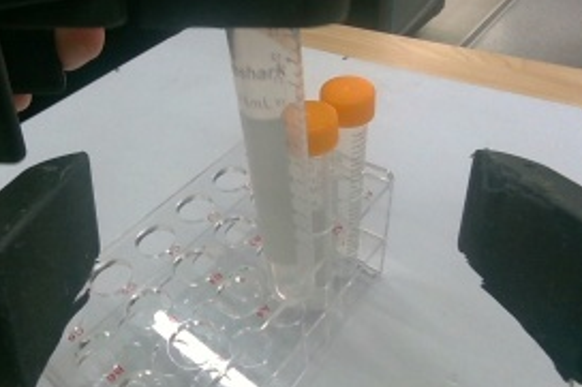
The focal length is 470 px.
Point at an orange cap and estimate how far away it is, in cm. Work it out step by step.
Pixel: (347, 90)
Edges: (324, 101), (373, 101)
Apparent size = 373 − 324 = 49 px
Real size ≈ 1.8 cm
Distance from the camera = focal length × real size ÷ apparent size = 470 × 1.8 ÷ 49 = 17.3 cm
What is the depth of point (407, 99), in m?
0.379
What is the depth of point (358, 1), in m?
1.445
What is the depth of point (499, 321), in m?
0.225
